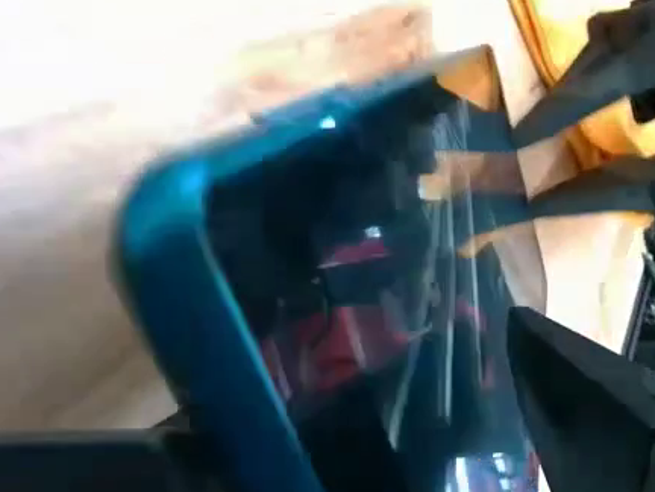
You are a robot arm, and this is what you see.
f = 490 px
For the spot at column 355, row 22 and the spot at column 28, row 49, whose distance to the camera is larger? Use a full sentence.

Of the spot at column 355, row 22 and the spot at column 28, row 49, the more remote from the camera is the spot at column 355, row 22.

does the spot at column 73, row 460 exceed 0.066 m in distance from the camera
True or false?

False.

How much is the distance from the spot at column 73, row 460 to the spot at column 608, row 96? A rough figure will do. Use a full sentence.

The spot at column 73, row 460 and the spot at column 608, row 96 are 0.21 m apart.

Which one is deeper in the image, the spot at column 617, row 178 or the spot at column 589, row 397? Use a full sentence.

Checking the spot at column 589, row 397 against the spot at column 617, row 178, the farther from the camera turns out to be the spot at column 617, row 178.

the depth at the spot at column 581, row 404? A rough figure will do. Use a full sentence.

From the look of it, the spot at column 581, row 404 is 0.07 m from the camera.

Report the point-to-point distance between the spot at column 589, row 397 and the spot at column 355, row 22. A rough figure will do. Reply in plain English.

Straight-line distance, the spot at column 589, row 397 to the spot at column 355, row 22: 0.13 m.

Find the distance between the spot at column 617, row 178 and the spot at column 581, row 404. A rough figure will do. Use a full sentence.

Taking depth into account, the spot at column 617, row 178 and the spot at column 581, row 404 are 0.18 m apart.

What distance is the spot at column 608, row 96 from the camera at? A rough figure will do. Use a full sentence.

The spot at column 608, row 96 sits 0.19 m from the camera.

